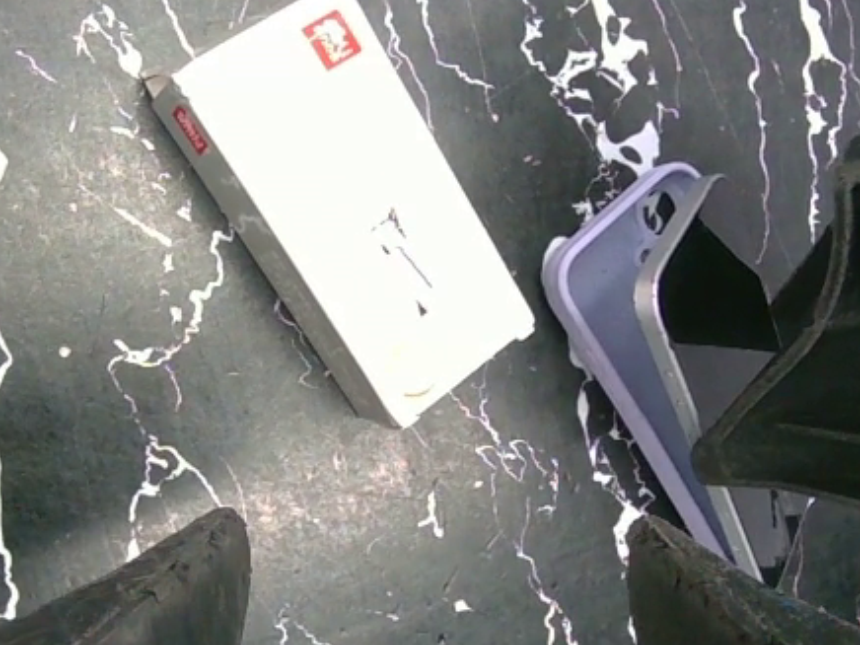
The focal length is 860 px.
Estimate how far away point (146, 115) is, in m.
0.235
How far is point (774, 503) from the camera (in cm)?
33.9
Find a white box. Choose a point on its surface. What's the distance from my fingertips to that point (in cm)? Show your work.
Where the fingertips would meet: pixel (434, 534), depth ≈ 14.9 cm
White box: pixel (286, 109), depth ≈ 21.9 cm
Ahead = object depth − fingertip depth = 21.9 − 14.9 = 7.0 cm
Right of the fingertips ≈ -3.9 cm
Down from the fingertips ≈ -10.1 cm
Total distance = √(ahead² + right² + down²) = √(7.0² + (-3.9)² + (-10.1)²) = 12.9 cm
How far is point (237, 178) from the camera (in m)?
0.218
